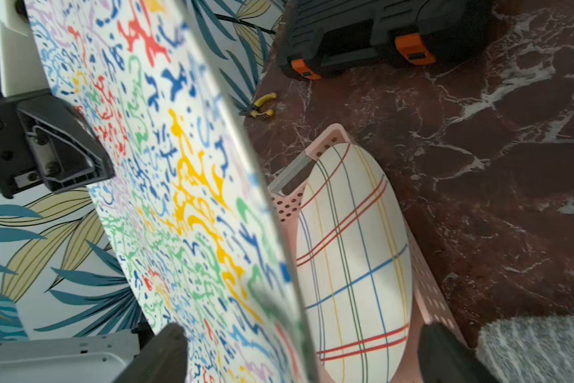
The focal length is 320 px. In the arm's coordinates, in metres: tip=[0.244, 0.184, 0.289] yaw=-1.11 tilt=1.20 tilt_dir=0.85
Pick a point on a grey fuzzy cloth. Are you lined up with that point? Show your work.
Grey fuzzy cloth: at (567, 365)
Spot straight below the gripper: (529, 365)
Offset right in the image ~ 0.023 m
Offset up in the image ~ 0.000 m
Image right, in the arm's axes = (cos(yaw), sin(yaw)) = (cos(-1.11), sin(-1.11)) = (0.445, -0.896)
Image up, in the arm's axes = (-sin(yaw), cos(yaw)) = (0.896, 0.445)
Move = offset right * image right + offset up * image up = 0.023 * (0.445, -0.896) + 0.000 * (0.896, 0.445) = (0.010, -0.021) m
Goal = tip + move = (0.244, 0.184) + (0.010, -0.021) = (0.254, 0.163) m
Distance to move = sqrt(0.010**2 + (-0.021)**2) = 0.023 m
Lined up (within 0.02 m)? 0.023 >= 0.02, so no
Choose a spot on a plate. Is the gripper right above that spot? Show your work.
Plate: at (352, 237)
Spot straight below the gripper: (529, 365)
Offset right in the image ~ -0.134 m
Offset up in the image ~ 0.119 m
Image right, in the arm's axes = (cos(yaw), sin(yaw)) = (cos(-1.11), sin(-1.11)) = (0.445, -0.896)
Image up, in the arm's axes = (-sin(yaw), cos(yaw)) = (0.896, 0.445)
Move = offset right * image right + offset up * image up = -0.134 * (0.445, -0.896) + 0.119 * (0.896, 0.445) = (0.047, 0.173) m
Goal = tip + move = (0.244, 0.184) + (0.047, 0.173) = (0.291, 0.357) m
Distance to move = sqrt(0.047**2 + 0.173**2) = 0.179 m
Lined up (within 0.02 m)? 0.179 >= 0.02, so no
